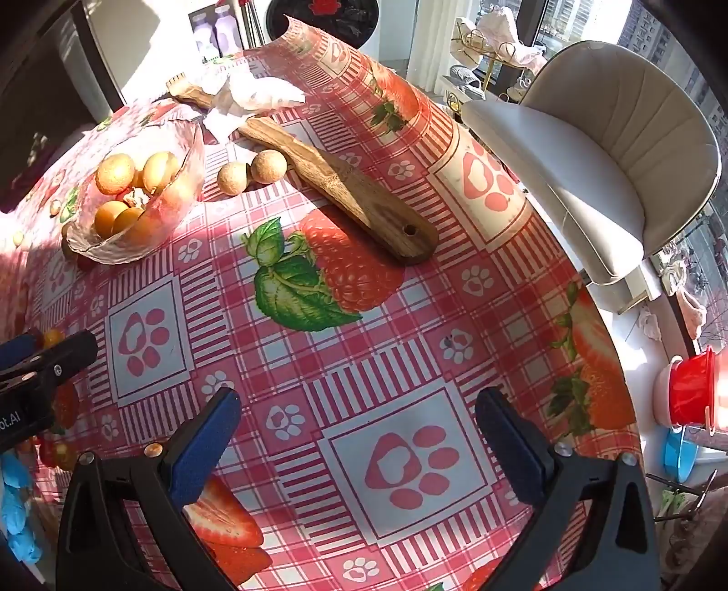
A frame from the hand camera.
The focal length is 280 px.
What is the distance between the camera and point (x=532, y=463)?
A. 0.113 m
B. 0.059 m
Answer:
B
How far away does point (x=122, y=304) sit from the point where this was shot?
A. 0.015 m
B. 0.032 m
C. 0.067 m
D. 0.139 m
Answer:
D
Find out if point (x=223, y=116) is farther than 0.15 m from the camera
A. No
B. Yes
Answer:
B
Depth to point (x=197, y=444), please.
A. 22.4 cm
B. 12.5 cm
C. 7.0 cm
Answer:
C
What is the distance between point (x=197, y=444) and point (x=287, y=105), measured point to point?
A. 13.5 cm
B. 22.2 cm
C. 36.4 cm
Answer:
C
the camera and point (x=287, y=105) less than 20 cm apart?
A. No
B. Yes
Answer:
A
